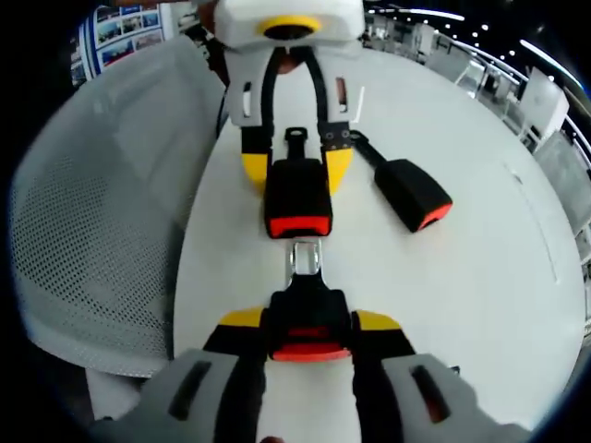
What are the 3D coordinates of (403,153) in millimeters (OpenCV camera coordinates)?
(133, -96, 222)

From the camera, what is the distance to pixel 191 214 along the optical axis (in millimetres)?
170

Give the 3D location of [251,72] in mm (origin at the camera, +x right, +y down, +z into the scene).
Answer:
(-34, -103, 98)

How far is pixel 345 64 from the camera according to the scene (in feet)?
0.32

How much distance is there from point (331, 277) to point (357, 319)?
4.9 centimetres

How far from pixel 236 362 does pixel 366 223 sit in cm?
14.5

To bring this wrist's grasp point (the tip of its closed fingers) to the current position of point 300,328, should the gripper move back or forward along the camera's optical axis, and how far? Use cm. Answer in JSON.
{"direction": "back", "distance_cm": 2.6}

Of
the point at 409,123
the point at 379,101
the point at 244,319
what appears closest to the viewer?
the point at 244,319

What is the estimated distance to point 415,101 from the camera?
1.134 feet

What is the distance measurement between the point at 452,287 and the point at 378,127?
239mm

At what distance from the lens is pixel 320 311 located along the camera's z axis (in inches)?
4.30

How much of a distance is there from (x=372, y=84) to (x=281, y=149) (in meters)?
0.38

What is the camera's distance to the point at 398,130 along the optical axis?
0.835ft

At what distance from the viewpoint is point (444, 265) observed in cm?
14.2

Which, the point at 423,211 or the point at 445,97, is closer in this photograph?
the point at 423,211

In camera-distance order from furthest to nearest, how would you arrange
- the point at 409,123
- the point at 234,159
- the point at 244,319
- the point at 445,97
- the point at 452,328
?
the point at 445,97, the point at 409,123, the point at 234,159, the point at 452,328, the point at 244,319

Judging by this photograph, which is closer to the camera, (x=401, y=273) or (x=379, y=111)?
(x=401, y=273)

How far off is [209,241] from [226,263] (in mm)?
28

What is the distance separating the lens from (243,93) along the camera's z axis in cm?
10.9

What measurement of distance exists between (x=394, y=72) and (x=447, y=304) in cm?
82.1

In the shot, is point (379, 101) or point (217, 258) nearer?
point (217, 258)

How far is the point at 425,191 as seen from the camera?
0.15 metres

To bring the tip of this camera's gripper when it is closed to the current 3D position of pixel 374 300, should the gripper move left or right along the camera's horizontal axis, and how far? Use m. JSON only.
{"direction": "right", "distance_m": 0.049}

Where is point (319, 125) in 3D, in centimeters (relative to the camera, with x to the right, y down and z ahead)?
(1.2, -7.6, 13.2)

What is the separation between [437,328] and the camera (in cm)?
11.4

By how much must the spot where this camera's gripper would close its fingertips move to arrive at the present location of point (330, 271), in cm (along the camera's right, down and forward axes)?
(1.7, -2.7, 1.8)

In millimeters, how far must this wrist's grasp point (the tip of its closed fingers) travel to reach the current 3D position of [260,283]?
41
